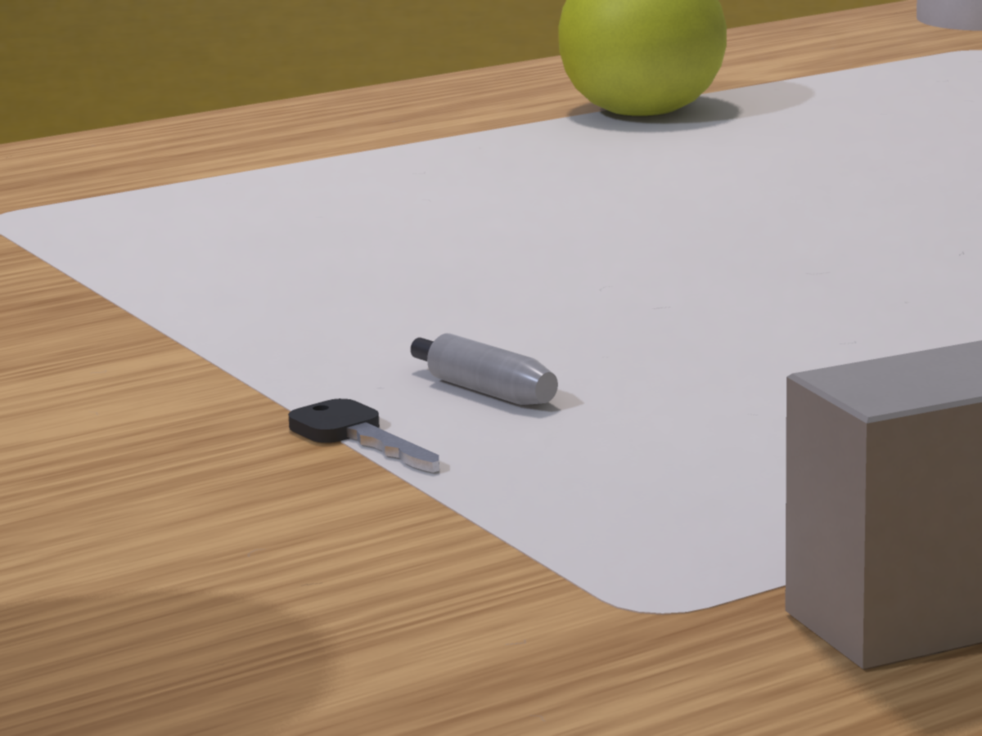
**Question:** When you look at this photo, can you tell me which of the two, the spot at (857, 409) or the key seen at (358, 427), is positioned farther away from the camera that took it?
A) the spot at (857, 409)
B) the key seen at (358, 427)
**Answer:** B)

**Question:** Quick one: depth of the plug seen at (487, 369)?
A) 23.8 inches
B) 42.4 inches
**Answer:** A)

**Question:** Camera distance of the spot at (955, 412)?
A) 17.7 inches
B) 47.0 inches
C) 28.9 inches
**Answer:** A)

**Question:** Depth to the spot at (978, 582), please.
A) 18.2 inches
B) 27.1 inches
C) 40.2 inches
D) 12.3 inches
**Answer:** A)

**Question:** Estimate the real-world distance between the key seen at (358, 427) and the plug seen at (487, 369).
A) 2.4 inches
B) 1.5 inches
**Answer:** B)

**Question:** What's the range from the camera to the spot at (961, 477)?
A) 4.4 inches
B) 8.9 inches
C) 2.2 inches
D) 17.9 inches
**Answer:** D)

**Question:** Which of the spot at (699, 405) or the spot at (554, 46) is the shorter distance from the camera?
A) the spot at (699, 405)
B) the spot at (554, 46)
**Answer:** A)

